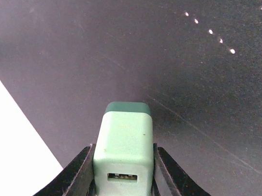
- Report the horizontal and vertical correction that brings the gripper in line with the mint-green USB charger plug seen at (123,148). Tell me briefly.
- Jog 0 mm left and 14 mm up.
